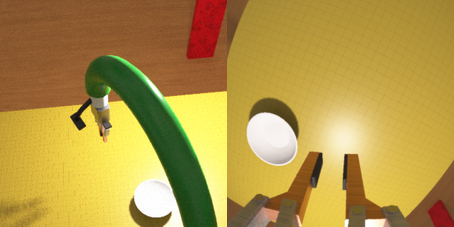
Estimate depth: the point at (x=325, y=26).
Answer:
About 11.6in.
Checking: how far is the bowl at (x=272, y=139) from my camera right now?
Answer:
It's about 14.7in away.
Seen from the camera, which is farther off, the point at (x=249, y=162) or the point at (x=382, y=27)?
Answer:
I think the point at (x=249, y=162).
Can you tell how far the point at (x=243, y=133) is from the camera?
Answer:
Approximately 14.9in.
Of the point at (x=275, y=186) and the point at (x=346, y=144), which sits deeper in the scene?
Answer:
Farther: the point at (x=275, y=186)
How far is the point at (x=420, y=199) from me, looking through this camera?
Answer:
Estimated at 16.6in.
I want to know how far the bowl at (x=272, y=139) is from the point at (x=325, y=26).
Answer:
roughly 11.7in
